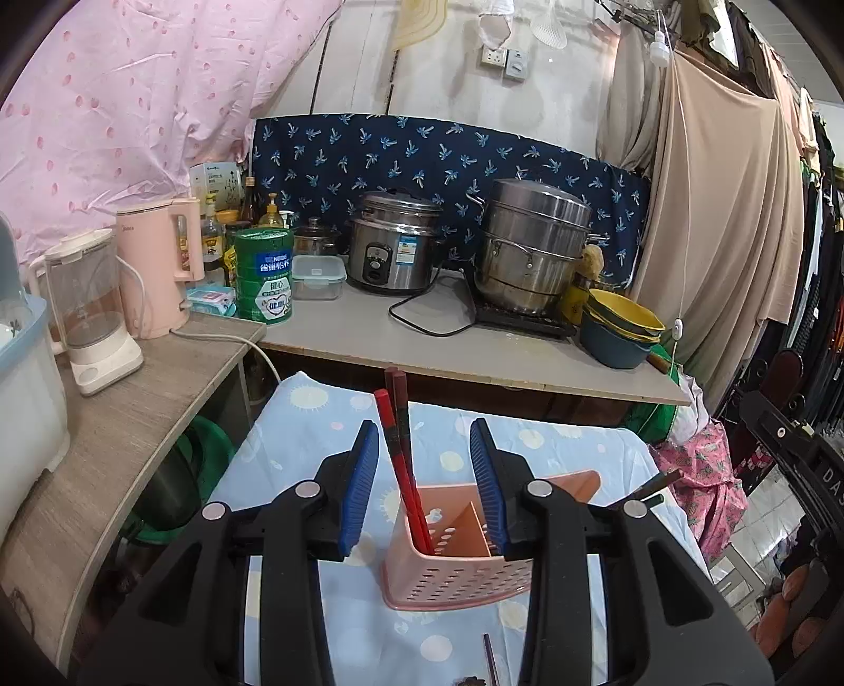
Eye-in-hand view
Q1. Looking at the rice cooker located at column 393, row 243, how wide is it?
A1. approx. 22.4 cm

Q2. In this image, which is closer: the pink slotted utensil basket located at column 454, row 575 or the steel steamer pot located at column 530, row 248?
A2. the pink slotted utensil basket

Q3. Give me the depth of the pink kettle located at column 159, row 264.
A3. approx. 41.6 cm

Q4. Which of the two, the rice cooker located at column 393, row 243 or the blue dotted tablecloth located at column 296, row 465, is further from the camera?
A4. the rice cooker

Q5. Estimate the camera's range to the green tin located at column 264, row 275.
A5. approx. 56.9 cm

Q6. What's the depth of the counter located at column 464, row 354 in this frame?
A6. approx. 66.6 cm

